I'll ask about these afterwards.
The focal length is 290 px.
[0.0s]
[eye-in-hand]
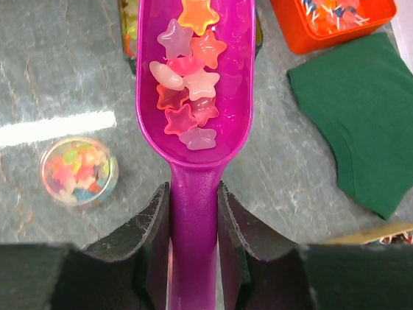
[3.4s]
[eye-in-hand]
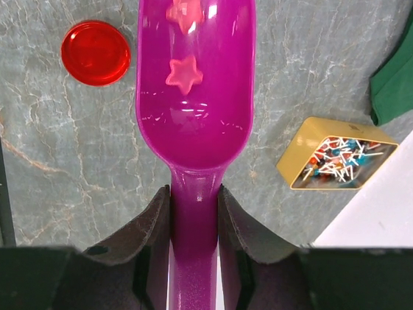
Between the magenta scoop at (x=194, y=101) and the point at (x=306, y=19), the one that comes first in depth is the magenta scoop at (x=194, y=101).
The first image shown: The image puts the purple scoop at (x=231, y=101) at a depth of 140 mm.
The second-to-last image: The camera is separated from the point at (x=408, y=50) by 549 mm.
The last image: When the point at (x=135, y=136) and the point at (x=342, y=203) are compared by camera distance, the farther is the point at (x=342, y=203).
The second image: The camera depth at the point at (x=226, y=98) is 141 mm.
